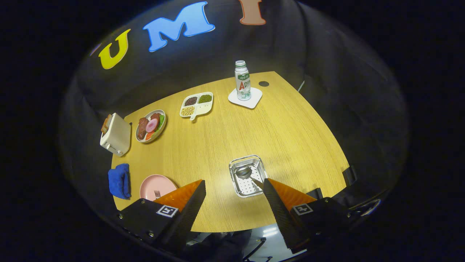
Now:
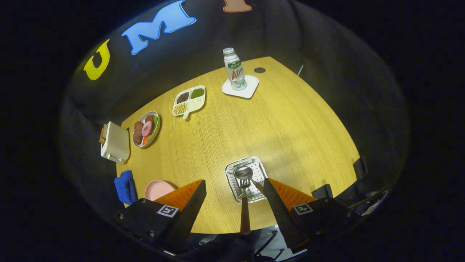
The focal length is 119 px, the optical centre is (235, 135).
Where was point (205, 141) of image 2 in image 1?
[209, 142]
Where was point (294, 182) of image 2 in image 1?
[287, 184]
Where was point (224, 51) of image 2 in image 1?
[237, 63]
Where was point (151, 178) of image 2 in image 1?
[149, 173]
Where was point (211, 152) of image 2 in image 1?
[214, 153]
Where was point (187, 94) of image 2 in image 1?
[195, 98]
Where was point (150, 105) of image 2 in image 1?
[157, 104]
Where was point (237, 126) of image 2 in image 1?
[239, 131]
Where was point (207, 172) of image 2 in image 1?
[208, 170]
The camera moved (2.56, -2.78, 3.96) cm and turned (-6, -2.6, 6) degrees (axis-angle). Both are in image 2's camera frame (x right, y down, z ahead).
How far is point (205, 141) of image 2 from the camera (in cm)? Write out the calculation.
Same point in image 1: (209, 142)
Lens distortion: small
Without the rotation = (209, 142) rotated by (6, 2.6, -6) degrees = (215, 132)
Parallax in x = 215 - 205 = 10 px
Pixels from centre = 215 - 235 = -20 px
Depth = (focal length * move right - pixels from centre * move ahead) / parallax = (119 * 2.56 - (-20) * 3.96) / 10 = (304.64 - (-79.2)) / 10 = 383.84 / 10 = 38.4 cm
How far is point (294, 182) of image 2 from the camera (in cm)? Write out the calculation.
Same point in image 1: (287, 184)
Lens distortion: too large to triangulate
Depth by eye ≈ 26.6 cm
